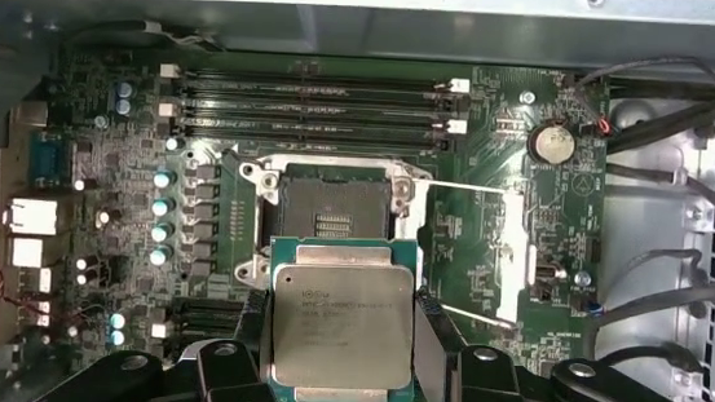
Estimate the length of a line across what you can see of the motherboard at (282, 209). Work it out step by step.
Physical size ≈ 28.7 cm
Edges: (72, 208), (601, 213)
Size in the image = √((601 − 72)² + (213 − 208)²) = 529 px
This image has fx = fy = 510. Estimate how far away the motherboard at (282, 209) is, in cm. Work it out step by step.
Distance = focal length × physical size ÷ size in the image = 510 × 28.7 ÷ 529 = 27.7 cm
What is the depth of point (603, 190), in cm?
27.3
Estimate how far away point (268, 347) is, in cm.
14.2
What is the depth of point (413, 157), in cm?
27.6
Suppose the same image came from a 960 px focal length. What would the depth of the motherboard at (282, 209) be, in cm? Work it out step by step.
Distance = focal length × physical size ÷ size in the image = 960 × 28.7 ÷ 529 = 52.1 cm
